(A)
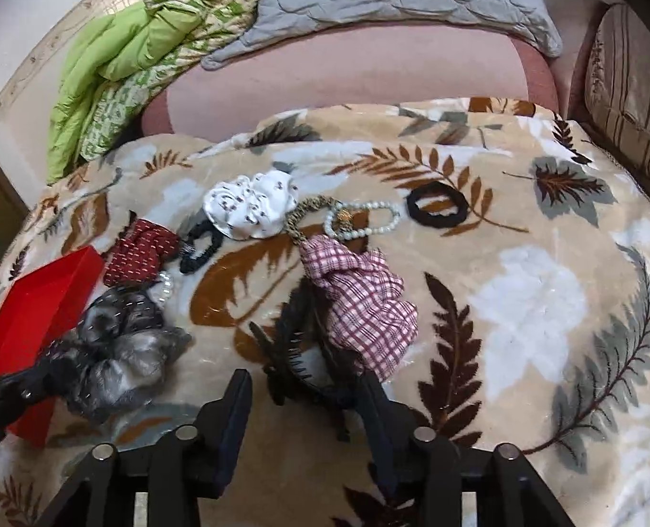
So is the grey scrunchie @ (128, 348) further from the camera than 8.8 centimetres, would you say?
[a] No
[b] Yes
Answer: [b]
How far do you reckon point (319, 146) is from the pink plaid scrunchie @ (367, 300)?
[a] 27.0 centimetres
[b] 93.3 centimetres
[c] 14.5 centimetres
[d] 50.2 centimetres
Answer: [a]
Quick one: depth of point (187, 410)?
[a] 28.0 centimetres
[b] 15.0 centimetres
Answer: [b]
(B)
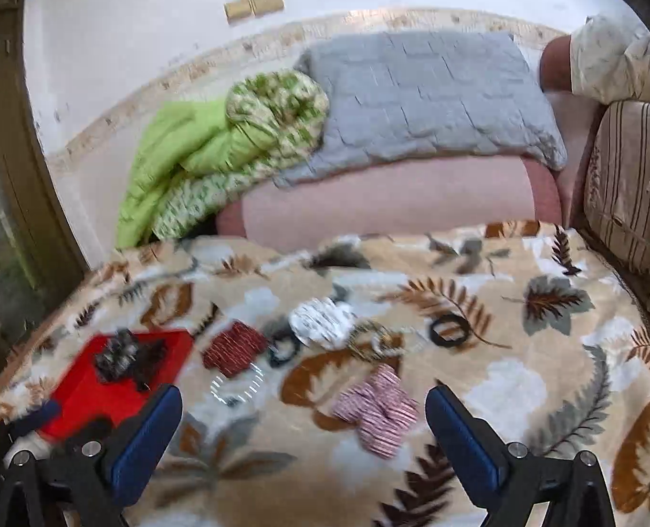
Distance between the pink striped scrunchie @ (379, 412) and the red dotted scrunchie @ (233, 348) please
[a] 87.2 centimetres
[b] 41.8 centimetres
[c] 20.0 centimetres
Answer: [c]
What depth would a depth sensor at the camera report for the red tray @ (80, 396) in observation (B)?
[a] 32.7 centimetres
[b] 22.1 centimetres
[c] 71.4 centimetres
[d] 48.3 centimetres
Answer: [a]
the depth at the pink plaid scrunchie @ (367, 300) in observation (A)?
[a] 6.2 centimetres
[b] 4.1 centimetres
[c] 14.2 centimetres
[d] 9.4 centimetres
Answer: [c]
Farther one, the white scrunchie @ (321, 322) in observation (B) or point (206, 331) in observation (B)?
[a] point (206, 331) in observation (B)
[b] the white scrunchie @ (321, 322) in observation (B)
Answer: [a]
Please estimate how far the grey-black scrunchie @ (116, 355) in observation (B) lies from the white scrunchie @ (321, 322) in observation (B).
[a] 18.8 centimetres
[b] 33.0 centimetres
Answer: [b]
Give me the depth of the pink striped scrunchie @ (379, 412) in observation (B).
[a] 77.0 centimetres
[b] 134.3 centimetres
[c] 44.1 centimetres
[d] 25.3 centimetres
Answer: [d]
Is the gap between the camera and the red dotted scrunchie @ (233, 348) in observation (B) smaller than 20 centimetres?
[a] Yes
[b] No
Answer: [b]
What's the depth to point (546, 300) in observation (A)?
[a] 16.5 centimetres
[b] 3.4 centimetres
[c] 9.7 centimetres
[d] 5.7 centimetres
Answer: [a]
